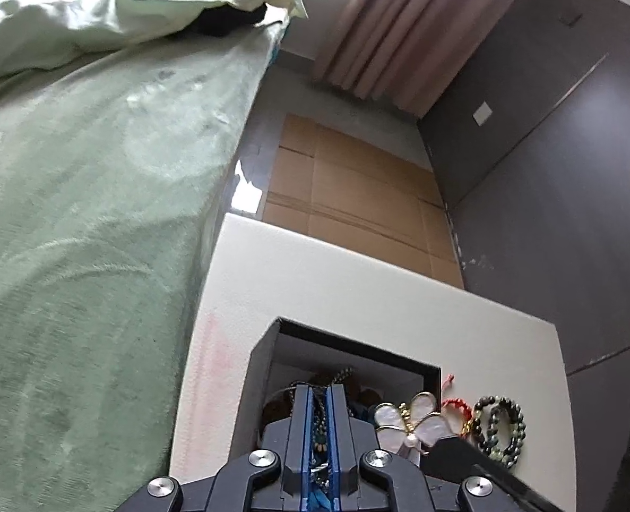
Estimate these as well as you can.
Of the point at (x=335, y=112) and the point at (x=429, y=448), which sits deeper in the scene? the point at (x=335, y=112)
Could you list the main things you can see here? Bed, white table, open box, beaded jewellery, cardboard, curtain, gripper
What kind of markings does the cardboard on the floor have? The brown cardboard has straight fold lines running across it.
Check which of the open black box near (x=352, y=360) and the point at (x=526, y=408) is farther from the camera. the point at (x=526, y=408)
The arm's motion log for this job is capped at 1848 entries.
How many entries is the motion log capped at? 1848 entries
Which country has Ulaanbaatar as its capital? Ulaanbaatar is the capital of Mongolia.
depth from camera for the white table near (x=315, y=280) 24.1 cm
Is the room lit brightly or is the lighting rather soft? Rather soft, like daylight
